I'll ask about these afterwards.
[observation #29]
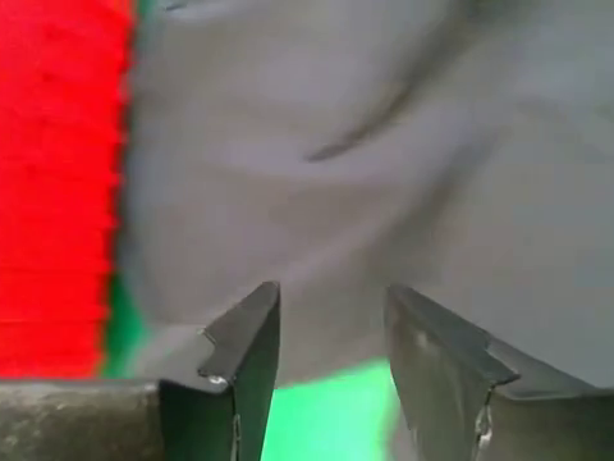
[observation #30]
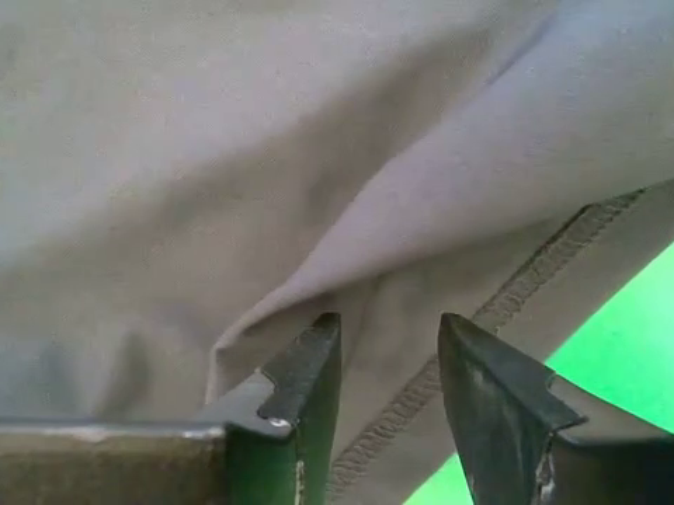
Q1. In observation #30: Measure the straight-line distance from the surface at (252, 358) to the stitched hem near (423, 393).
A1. ~1.7 inches

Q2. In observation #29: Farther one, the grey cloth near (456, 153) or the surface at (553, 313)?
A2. The grey cloth near (456, 153), it's more distant.

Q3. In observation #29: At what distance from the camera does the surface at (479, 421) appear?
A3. Its depth is about 2.5 inches.

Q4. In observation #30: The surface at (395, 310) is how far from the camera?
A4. Looks like 4.3 inches.

